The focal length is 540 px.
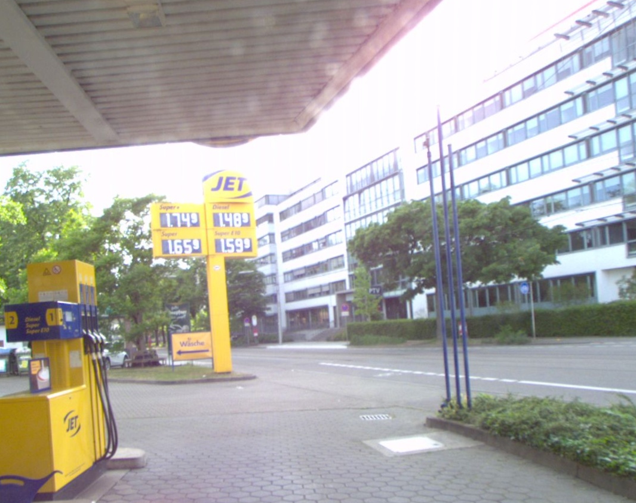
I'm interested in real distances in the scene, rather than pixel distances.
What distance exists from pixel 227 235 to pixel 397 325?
2752 centimetres

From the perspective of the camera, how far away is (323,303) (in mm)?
72889

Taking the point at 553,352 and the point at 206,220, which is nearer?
the point at 206,220

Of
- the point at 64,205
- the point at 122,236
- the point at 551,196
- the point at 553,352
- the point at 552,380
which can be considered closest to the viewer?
the point at 552,380

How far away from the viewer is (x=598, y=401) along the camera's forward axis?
37.7 feet

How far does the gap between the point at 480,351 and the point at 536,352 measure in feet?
10.3

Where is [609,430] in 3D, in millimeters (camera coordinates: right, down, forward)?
(3145, 1989, 6135)

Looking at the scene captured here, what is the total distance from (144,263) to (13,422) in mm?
22254

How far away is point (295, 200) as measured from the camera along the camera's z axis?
263 feet

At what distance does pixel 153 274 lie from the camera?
29.7 m

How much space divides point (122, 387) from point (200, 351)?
15.2 ft

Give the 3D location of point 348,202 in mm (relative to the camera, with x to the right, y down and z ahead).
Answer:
(3083, -5429, 66307)

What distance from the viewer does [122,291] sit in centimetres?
2325

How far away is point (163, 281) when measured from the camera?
33.0 m

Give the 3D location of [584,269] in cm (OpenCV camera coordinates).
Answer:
(1831, 157, 4066)

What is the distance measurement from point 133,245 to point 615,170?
104 feet

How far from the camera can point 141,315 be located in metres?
24.4

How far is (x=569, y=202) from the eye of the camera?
138 feet

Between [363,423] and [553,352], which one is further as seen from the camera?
[553,352]

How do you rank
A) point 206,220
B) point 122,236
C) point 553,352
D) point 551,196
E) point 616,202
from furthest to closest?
point 551,196, point 616,202, point 122,236, point 553,352, point 206,220

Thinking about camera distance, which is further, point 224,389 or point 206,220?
point 206,220

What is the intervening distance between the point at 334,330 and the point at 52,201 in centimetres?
3442

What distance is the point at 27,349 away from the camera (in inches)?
184
